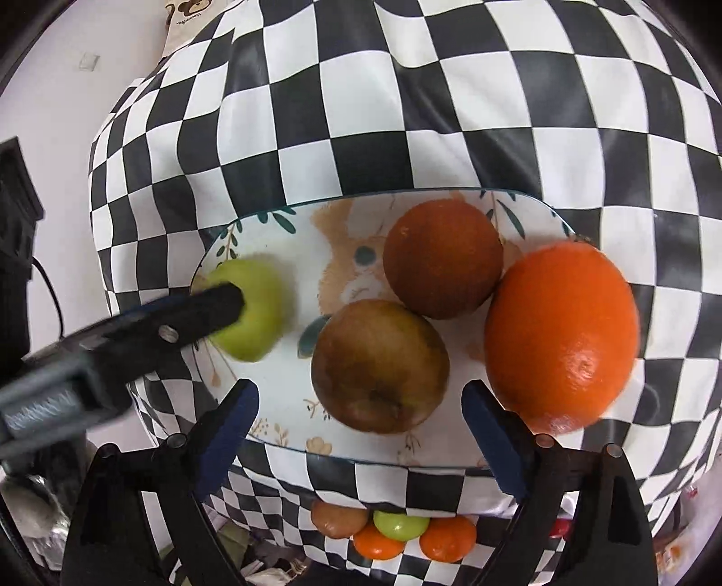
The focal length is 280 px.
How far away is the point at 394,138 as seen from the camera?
116mm

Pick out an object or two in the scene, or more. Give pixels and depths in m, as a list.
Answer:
- plate (289, 226): 0.161 m
- bright orange (562, 334): 0.079 m
- checkered cloth (361, 113): 0.112 m
- brownish apple (379, 365): 0.111 m
- dull brown-orange fruit (445, 259): 0.102 m

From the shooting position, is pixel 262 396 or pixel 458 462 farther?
pixel 262 396

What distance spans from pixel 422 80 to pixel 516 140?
57 mm

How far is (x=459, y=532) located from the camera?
20.5cm

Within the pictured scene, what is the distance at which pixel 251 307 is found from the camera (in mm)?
135

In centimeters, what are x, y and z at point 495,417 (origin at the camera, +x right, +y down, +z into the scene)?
(4.7, 3.8, 8.2)

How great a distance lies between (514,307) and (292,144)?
5.48 inches

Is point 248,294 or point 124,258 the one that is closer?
point 248,294

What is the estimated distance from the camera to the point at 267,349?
0.480 feet

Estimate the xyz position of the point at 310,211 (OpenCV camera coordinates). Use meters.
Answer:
(-0.027, -0.054, 0.153)

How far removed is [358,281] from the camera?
0.162 meters

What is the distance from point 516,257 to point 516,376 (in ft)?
0.213

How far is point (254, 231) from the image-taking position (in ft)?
0.549

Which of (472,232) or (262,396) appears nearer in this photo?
(472,232)

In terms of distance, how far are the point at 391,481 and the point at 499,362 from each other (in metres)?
0.122

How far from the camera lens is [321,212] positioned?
0.151m

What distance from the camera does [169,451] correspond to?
62 millimetres
